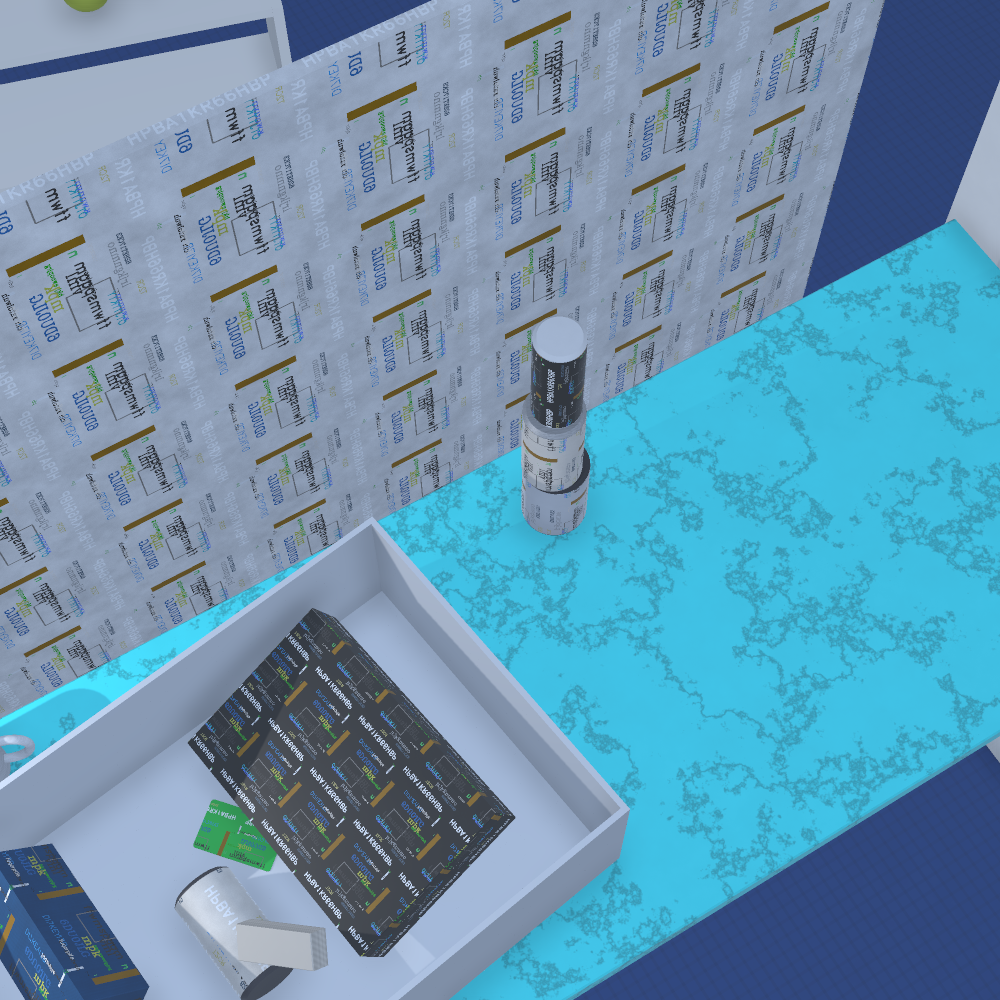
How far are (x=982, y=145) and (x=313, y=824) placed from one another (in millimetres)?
1100

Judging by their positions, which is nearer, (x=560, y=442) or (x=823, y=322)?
(x=560, y=442)

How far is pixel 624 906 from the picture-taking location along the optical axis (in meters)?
1.721

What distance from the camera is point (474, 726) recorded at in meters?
1.807

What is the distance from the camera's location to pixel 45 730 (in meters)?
1.809

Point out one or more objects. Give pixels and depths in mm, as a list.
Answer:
- can (216, 929): 1646 mm
- box (349, 783): 1672 mm

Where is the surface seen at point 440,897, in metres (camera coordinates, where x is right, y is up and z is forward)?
(-0.061, -0.405, 1.723)

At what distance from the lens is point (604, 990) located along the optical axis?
8.473 ft

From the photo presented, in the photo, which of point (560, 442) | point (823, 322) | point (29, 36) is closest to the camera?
point (560, 442)

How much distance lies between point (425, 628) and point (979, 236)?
0.858m

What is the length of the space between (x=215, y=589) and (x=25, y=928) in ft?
2.727

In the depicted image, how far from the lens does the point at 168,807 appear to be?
1767 mm

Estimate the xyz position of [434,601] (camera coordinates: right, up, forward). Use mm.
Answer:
(-66, -103, 1707)

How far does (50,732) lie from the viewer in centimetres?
180.8

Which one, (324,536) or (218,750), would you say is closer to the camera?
(218,750)

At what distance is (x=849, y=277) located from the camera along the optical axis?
6.801 feet

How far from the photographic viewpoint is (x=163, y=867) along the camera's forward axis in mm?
1738

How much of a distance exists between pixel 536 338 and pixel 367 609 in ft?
1.391
